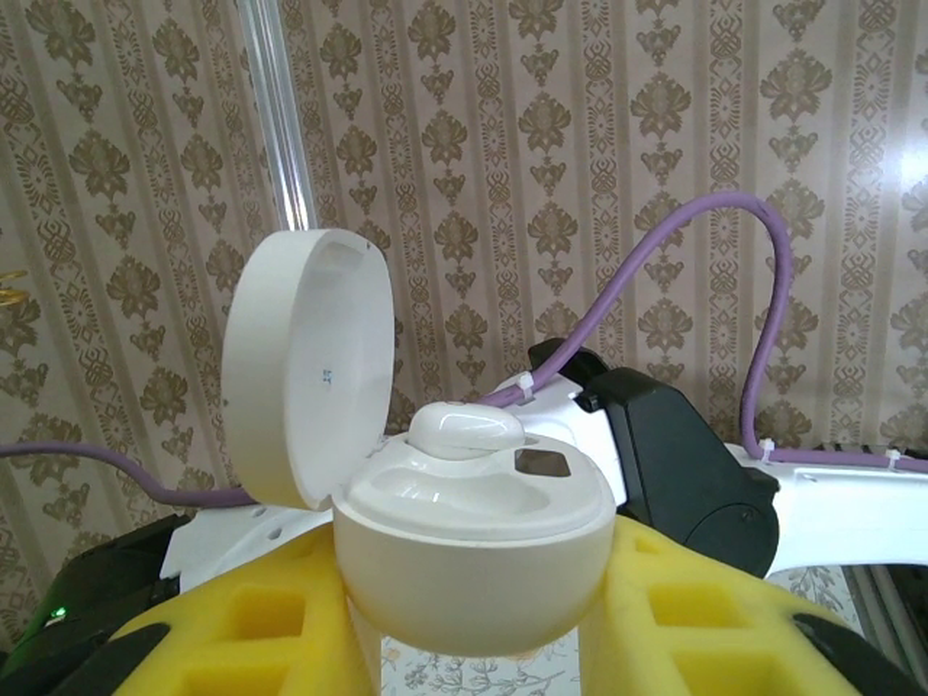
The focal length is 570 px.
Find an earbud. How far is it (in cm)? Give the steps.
Position in the image: (450, 431)
Endpoints: (410, 427), (524, 437)
Size in the image = √((524 − 410)² + (437 − 427)²) = 114 px
Real size ≈ 1.8 cm
Depth = focal length × real size / size in the image = 570 × 1.8 / 114 = 9.0 cm
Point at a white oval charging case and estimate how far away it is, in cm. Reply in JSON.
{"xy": [474, 525], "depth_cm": 6.4}
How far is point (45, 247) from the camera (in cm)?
56.2
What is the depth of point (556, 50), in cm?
69.3
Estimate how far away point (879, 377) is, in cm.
66.2
